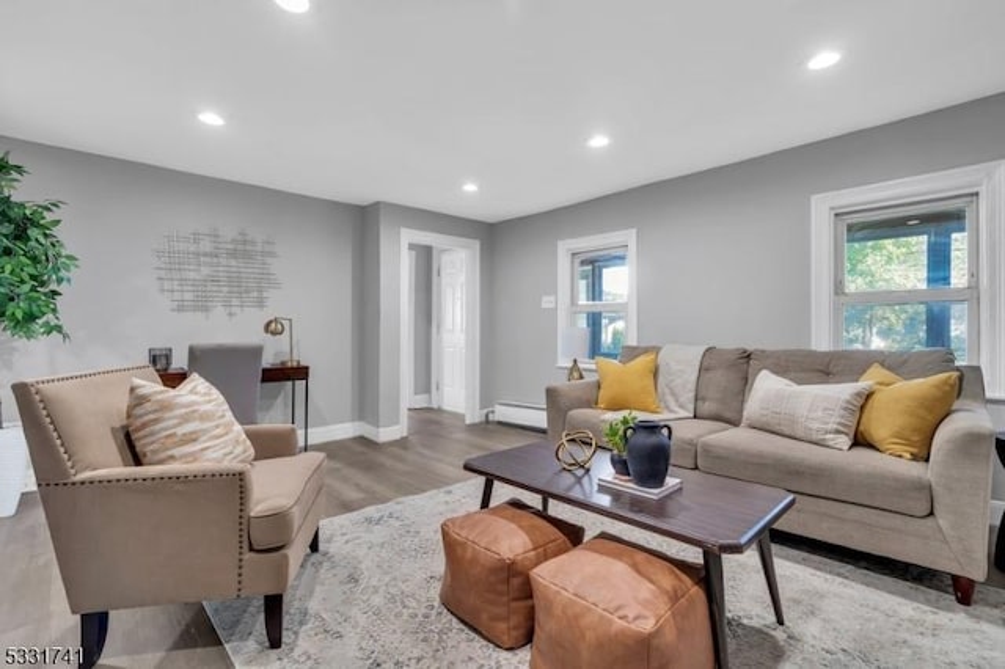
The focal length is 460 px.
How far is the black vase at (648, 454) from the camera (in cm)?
164.8
